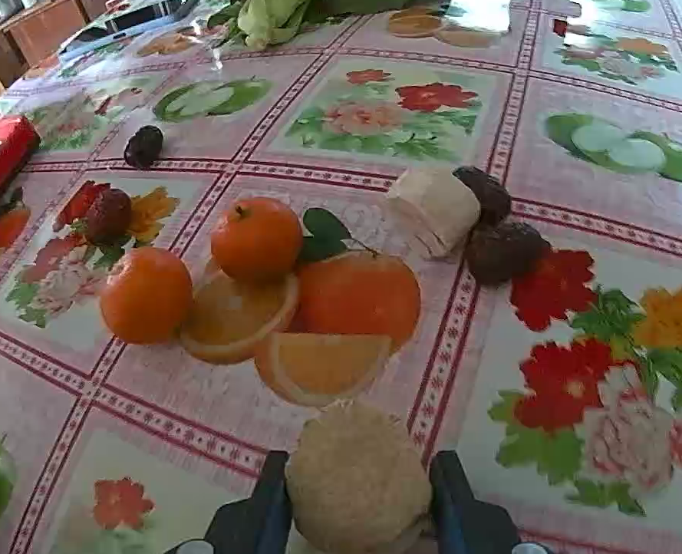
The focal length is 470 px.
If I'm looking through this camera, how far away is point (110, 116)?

12.0 inches.

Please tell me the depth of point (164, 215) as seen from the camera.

8.4 inches.

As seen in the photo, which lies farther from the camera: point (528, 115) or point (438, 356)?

Point (528, 115).

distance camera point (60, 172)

10.8 inches.

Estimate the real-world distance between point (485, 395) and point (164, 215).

6.5 inches.

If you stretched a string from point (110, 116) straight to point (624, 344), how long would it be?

13.5 inches.

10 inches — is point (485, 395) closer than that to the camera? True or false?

True.

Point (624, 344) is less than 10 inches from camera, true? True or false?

True.

